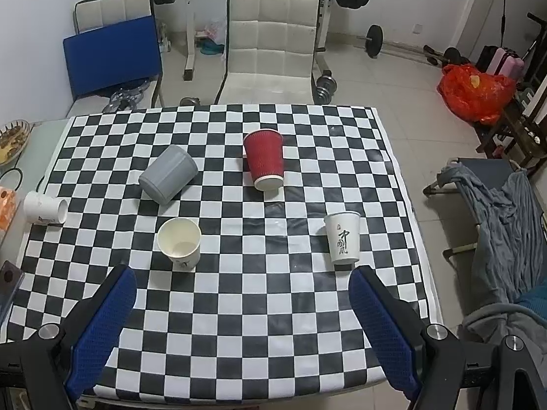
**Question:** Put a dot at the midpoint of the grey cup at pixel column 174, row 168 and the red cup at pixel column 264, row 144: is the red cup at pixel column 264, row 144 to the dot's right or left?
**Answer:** right

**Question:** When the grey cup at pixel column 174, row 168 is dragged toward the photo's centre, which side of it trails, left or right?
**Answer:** left

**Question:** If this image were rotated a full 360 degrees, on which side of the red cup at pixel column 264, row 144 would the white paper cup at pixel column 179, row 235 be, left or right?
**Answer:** left

